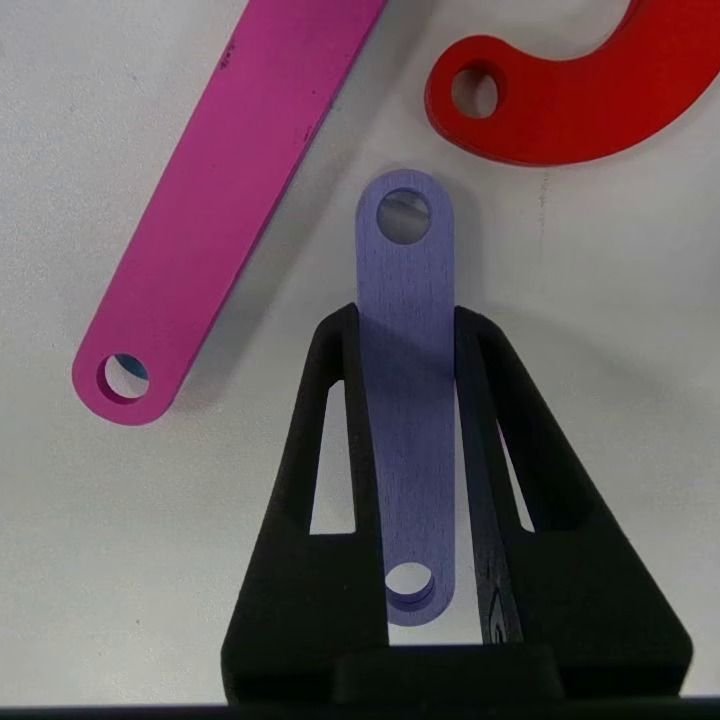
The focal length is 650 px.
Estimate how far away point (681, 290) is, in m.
0.13
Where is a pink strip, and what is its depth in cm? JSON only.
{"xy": [228, 189], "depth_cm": 11.5}
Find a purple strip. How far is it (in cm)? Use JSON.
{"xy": [406, 290], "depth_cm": 11.5}
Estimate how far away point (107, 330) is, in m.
0.12
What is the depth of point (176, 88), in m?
0.12
